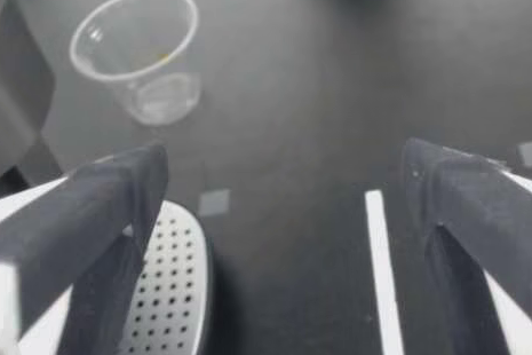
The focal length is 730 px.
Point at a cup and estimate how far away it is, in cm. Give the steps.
Pixel: (134, 44)
Edges: (71, 59), (190, 55)
Apparent size = √((190 - 71)² + (59 - 55)²) = 119 px
Actual size ≈ 8.1 cm
Depth = focal length × actual size / apparent size = 730 × 8.1 / 119 = 49.7 cm
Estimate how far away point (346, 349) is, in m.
0.392
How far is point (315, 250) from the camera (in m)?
0.434
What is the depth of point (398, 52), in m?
0.521
